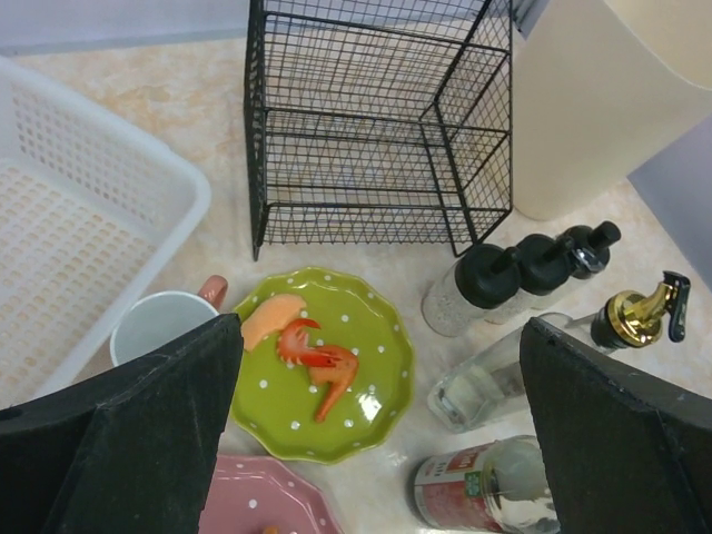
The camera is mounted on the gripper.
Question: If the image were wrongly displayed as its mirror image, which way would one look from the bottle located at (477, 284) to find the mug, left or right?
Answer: right

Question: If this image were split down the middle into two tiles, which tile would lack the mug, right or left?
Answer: right

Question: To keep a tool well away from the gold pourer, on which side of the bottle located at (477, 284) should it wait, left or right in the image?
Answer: left

